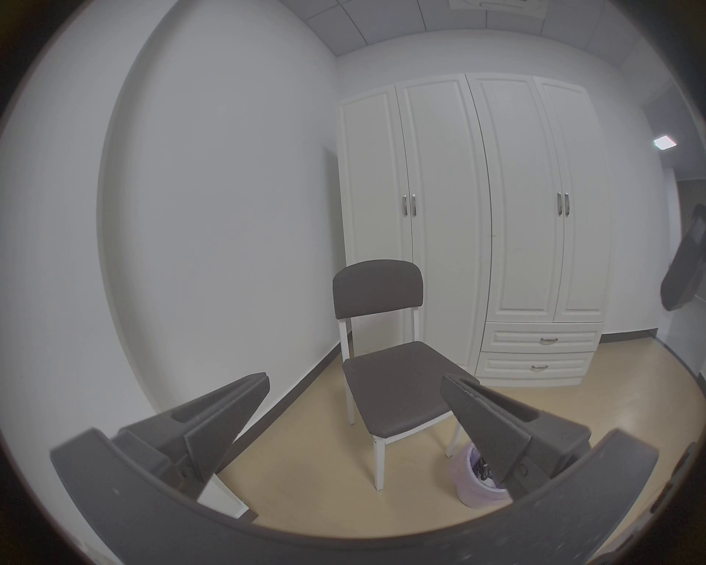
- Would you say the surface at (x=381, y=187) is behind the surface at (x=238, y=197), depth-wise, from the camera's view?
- Yep.
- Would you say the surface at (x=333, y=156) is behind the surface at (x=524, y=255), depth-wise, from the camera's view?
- Yep.
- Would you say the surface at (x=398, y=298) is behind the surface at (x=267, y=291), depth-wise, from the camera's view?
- Nope.
